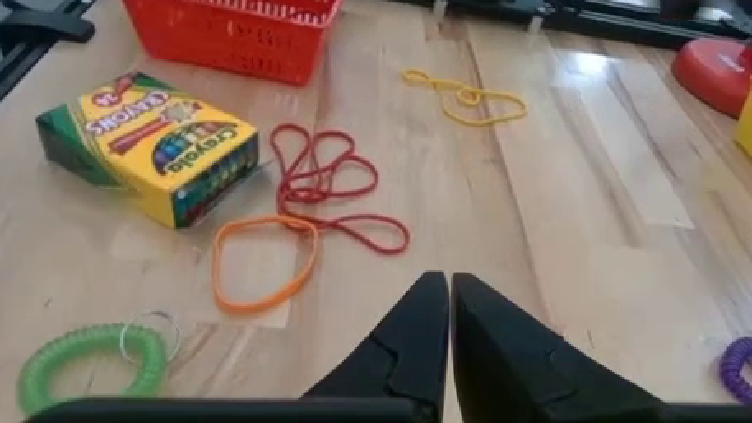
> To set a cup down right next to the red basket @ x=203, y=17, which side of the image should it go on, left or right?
left
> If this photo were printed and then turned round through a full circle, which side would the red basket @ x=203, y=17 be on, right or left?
left
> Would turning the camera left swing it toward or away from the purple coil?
away from
